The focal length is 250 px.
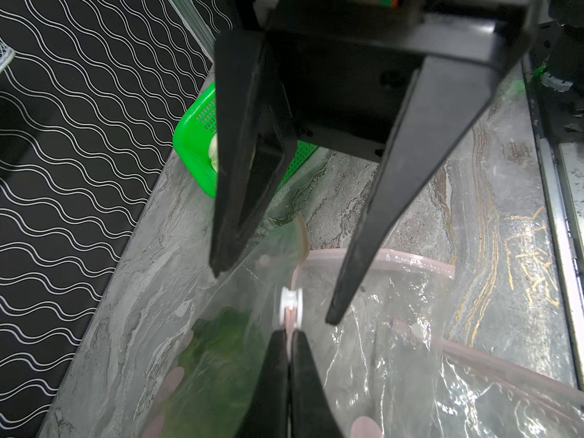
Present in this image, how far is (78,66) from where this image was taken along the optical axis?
487 mm

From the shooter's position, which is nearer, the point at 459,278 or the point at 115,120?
the point at 459,278

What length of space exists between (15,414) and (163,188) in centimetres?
44.5

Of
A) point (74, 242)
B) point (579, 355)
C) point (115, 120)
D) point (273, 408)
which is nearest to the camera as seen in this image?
point (273, 408)

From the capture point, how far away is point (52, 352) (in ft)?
1.575

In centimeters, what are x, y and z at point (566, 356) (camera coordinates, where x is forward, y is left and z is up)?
(23.0, -25.2, -11.8)

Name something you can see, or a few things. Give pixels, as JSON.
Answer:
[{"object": "white slider", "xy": [290, 303]}]

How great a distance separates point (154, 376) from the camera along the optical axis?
394 mm

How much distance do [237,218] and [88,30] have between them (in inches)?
26.67

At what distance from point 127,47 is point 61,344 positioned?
0.618 m

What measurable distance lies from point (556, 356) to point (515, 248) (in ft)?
0.323

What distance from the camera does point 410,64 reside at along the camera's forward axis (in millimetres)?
73

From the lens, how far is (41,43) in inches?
17.20

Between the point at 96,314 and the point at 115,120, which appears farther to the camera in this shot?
the point at 115,120

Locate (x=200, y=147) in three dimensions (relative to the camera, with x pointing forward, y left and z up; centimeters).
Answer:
(49.7, 18.6, 13.8)

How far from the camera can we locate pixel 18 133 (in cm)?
42.2

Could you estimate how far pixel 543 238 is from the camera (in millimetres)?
267

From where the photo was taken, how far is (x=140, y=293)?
475 mm
